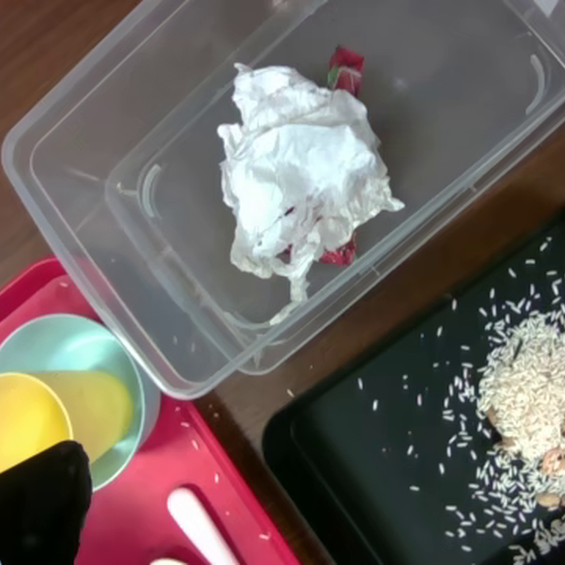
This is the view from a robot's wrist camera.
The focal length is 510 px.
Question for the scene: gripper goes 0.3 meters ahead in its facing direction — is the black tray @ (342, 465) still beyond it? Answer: No
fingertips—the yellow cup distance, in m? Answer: 0.303 meters
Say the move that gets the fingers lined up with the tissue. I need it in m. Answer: Left 0.020 meters, up 0.003 meters
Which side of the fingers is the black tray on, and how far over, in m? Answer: Right 0.006 meters
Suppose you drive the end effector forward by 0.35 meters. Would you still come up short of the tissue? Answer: No
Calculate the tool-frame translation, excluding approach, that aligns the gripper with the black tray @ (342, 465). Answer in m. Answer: Right 0.006 meters, down 0.190 meters
